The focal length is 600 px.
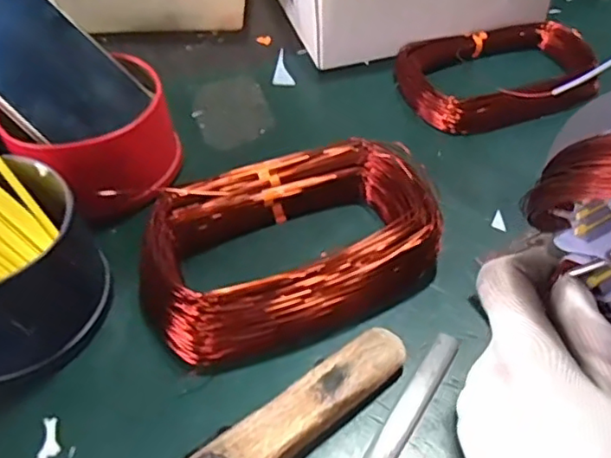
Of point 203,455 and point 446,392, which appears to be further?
point 446,392

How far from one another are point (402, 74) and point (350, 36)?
0.057 metres

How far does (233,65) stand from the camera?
53.5 cm

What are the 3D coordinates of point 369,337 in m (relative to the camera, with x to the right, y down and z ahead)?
(0.036, 0.059, 0.333)

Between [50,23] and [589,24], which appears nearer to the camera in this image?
[50,23]

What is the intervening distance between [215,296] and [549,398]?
0.181 metres

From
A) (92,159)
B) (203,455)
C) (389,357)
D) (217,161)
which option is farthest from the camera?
(217,161)

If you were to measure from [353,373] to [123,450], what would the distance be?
0.396ft

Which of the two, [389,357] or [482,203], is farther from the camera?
[482,203]

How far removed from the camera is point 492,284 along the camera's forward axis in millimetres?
257

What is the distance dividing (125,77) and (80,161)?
7.9 cm

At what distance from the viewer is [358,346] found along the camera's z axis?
32.8 centimetres

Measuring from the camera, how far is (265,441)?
0.298 m

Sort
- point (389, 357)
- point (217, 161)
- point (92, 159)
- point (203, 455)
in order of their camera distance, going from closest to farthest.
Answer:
point (203, 455) < point (389, 357) < point (92, 159) < point (217, 161)

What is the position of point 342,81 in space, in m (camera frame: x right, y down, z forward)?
(0.033, -0.130, 0.517)

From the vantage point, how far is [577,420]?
0.716 feet

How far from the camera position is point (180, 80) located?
517 mm

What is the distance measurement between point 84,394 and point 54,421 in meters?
0.018

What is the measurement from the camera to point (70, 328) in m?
0.350

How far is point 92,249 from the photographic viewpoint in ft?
1.216

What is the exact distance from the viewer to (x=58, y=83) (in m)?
0.411

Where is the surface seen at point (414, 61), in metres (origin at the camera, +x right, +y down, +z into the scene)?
(0.095, -0.146, 0.501)

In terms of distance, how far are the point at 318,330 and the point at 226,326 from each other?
0.052 meters
